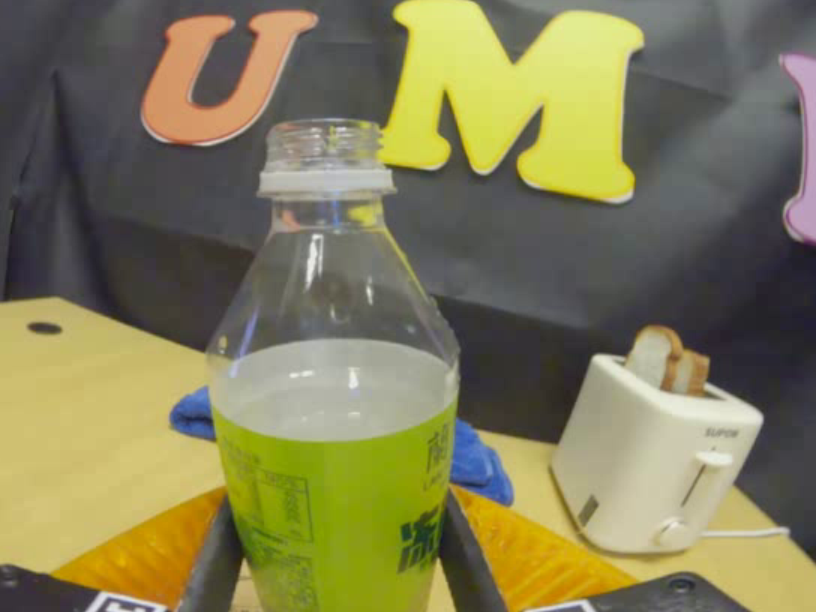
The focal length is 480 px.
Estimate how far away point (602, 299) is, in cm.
51.4
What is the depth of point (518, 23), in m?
0.58
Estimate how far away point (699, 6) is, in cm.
46.6
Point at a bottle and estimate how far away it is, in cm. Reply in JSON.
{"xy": [330, 350], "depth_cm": 9.7}
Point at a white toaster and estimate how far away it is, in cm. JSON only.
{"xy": [657, 444], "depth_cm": 28.6}
